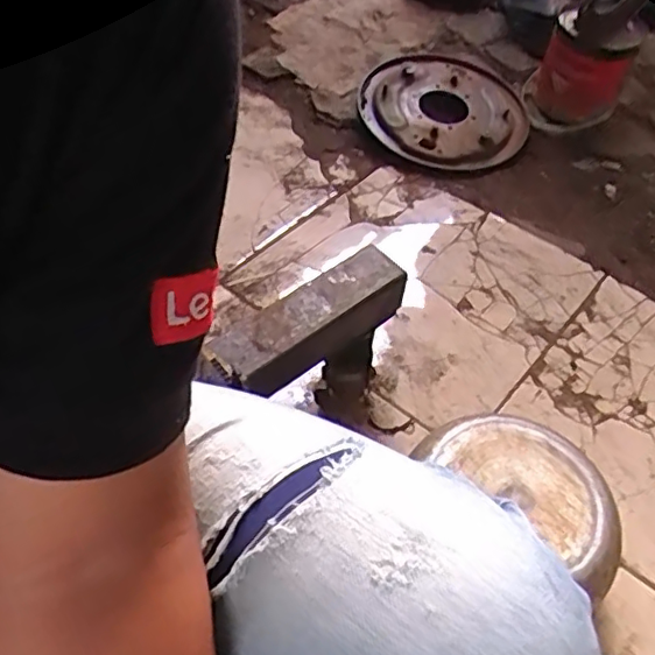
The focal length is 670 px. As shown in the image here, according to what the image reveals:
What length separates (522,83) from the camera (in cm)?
118.7

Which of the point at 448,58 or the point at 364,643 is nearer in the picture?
the point at 364,643

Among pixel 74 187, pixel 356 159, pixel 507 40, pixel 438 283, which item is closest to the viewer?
pixel 74 187

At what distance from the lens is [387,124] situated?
1120 mm

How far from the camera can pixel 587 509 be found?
0.62 metres

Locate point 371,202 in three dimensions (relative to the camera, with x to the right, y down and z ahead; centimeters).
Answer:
(6.9, -19.7, 105.9)

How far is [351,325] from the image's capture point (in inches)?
28.49

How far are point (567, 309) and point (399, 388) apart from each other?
277mm

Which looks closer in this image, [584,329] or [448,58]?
[584,329]

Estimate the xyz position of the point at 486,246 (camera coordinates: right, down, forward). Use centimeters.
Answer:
(23.8, -12.1, 100.7)

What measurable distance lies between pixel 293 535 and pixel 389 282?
1.566 feet

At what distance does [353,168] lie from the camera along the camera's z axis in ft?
3.68

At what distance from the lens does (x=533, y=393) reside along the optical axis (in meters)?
0.87

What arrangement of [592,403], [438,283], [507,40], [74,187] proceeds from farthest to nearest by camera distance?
[507,40]
[438,283]
[592,403]
[74,187]

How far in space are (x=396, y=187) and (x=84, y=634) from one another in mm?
912

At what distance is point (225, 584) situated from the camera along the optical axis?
0.905 feet

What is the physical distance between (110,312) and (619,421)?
29.53 inches

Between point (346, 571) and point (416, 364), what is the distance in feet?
2.06

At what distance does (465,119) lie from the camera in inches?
43.98

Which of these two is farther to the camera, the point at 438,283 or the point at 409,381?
the point at 438,283

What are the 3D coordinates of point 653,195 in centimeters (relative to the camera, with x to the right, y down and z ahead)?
(47.7, -19.4, 98.5)

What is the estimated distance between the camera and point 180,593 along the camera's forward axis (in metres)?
0.27

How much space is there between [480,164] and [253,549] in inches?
38.23
